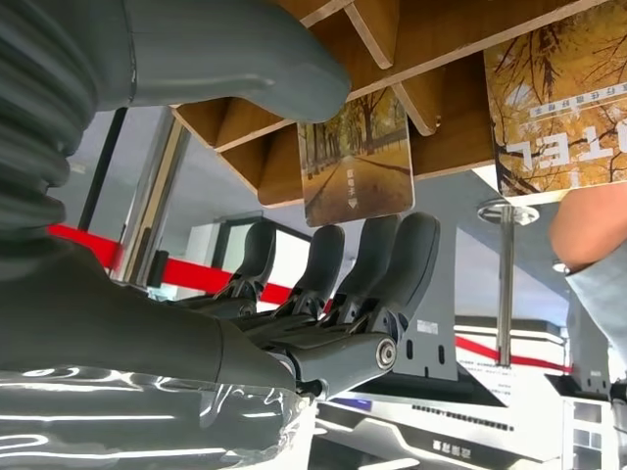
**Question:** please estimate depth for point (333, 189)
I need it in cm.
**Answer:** about 14.6 centimeters

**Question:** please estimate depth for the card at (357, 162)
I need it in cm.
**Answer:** about 13.9 centimeters

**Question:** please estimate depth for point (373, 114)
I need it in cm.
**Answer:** about 13.3 centimeters

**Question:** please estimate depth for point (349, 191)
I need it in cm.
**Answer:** about 14.1 centimeters

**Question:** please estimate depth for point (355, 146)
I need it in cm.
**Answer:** about 13.9 centimeters

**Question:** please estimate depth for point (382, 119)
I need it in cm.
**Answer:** about 13.1 centimeters

